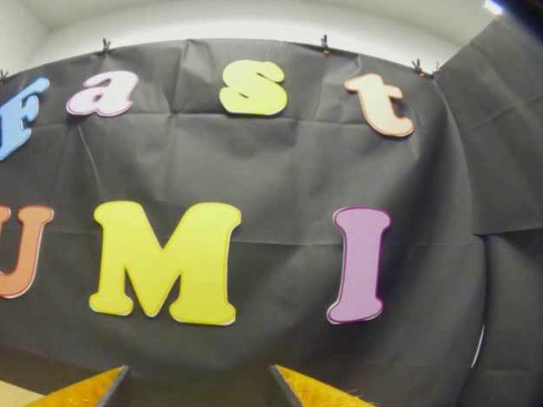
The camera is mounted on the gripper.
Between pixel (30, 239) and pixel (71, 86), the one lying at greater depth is pixel (71, 86).
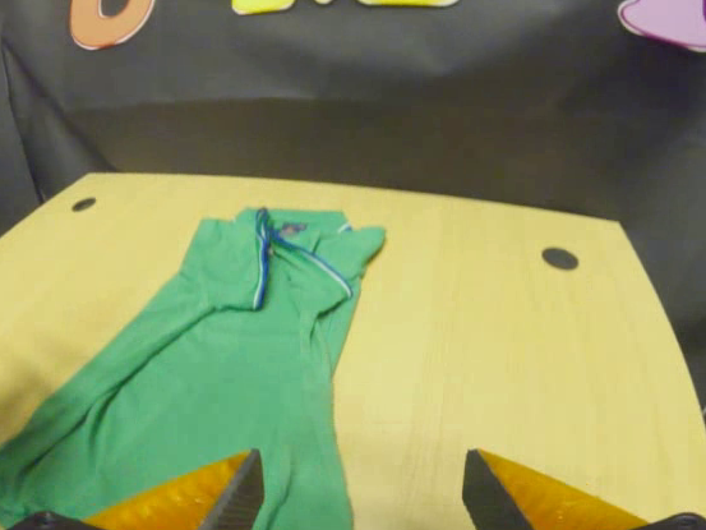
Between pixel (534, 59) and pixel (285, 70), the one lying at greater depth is pixel (285, 70).
